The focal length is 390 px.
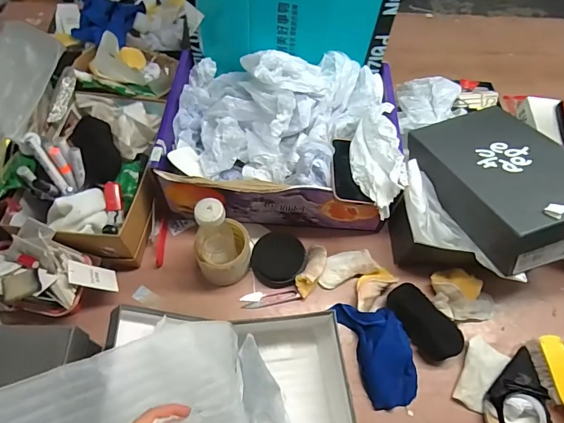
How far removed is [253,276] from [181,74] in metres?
0.397

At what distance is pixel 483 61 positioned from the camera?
3.368 ft

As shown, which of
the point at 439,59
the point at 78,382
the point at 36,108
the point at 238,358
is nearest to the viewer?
the point at 78,382

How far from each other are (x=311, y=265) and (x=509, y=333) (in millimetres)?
346

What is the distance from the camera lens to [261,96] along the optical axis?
640mm

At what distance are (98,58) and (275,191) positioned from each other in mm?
468

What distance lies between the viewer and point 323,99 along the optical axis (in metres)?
0.693

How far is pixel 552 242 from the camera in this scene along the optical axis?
535 mm

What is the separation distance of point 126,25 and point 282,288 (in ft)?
2.151

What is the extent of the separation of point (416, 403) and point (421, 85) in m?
0.577

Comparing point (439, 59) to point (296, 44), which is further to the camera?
point (439, 59)

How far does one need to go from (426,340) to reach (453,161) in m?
0.291

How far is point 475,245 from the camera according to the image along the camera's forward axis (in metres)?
0.621

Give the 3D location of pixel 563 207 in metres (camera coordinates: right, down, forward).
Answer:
(0.373, -0.005, 0.514)

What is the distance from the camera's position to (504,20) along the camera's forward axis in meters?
1.123

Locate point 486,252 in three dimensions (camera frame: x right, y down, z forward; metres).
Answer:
(0.315, 0.063, 0.598)

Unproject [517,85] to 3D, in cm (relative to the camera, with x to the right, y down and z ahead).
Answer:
(58.5, -31.3, 96.1)

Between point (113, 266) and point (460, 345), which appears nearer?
point (460, 345)

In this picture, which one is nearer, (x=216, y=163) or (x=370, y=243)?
(x=216, y=163)

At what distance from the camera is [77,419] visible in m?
0.393

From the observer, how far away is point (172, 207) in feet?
2.300

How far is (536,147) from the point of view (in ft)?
2.022

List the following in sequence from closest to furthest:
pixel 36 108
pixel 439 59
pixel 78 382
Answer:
pixel 78 382 < pixel 36 108 < pixel 439 59
